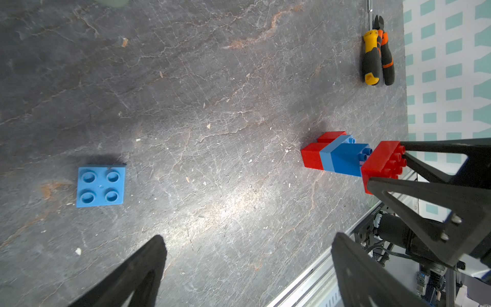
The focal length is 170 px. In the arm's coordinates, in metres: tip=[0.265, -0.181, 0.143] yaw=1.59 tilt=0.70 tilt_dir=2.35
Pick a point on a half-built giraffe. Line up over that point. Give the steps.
Half-built giraffe: at (343, 159)
Where the gripper would land: (190, 193)
Gap right in the picture ≈ 0.197 m
Gap up in the picture ≈ 0.035 m
Picture right, in the arm's axes = (cos(yaw), sin(yaw)) = (cos(1.59), sin(1.59)) = (-0.019, 1.000)
Picture up, in the arm's axes = (-sin(yaw), cos(yaw)) = (-1.000, -0.019)
Move = gap right · picture right + gap up · picture up = 0.197 · (-0.019, 1.000) + 0.035 · (-1.000, -0.019) = (-0.039, 0.196) m
Goal = tip + move = (0.265, -0.181) + (-0.039, 0.196) = (0.226, 0.015) m
Distance to move = √((-0.039)² + 0.196²) = 0.200 m
Lined up already (within 0.02 m)? 0.200 ≥ 0.02, so no
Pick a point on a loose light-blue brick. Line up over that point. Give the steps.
Loose light-blue brick: at (101, 186)
Where the gripper would land: (190, 193)
Gap right in the picture ≈ -0.081 m
Gap up in the picture ≈ 0.021 m
Picture right, in the arm's axes = (cos(yaw), sin(yaw)) = (cos(1.59), sin(1.59)) = (-0.019, 1.000)
Picture up, in the arm's axes = (-sin(yaw), cos(yaw)) = (-1.000, -0.019)
Move = gap right · picture right + gap up · picture up = -0.081 · (-0.019, 1.000) + 0.021 · (-1.000, -0.019) = (-0.019, -0.081) m
Goal = tip + move = (0.265, -0.181) + (-0.019, -0.081) = (0.246, -0.262) m
Distance to move = √((-0.019)² + (-0.081)²) = 0.083 m
Lined up already (within 0.02 m)? 0.083 ≥ 0.02, so no
